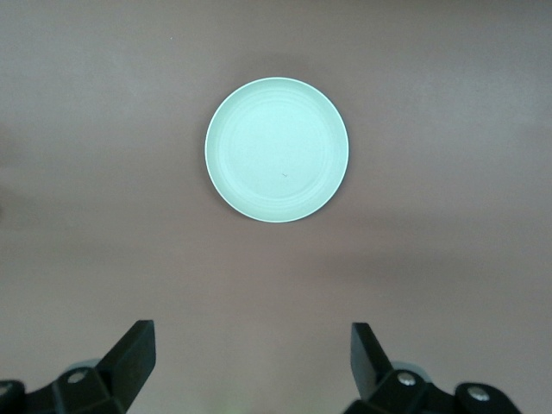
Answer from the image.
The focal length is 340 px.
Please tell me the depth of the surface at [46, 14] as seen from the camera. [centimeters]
49.7 cm or so.

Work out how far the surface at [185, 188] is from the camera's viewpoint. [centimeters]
Close to 55.7 cm.

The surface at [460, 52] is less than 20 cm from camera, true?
no

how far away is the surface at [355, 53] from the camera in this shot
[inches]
About 20.5 in.

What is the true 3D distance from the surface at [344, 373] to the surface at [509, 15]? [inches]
Close to 26.1 in.

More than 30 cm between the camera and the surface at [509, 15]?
yes

